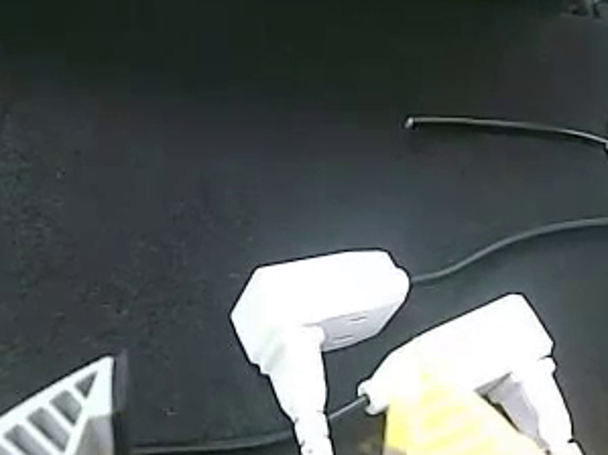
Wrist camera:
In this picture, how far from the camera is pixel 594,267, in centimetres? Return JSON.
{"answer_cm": 35}
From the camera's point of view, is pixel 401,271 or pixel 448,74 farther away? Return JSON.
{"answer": "pixel 448,74"}
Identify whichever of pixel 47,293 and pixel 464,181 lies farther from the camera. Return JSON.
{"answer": "pixel 464,181"}
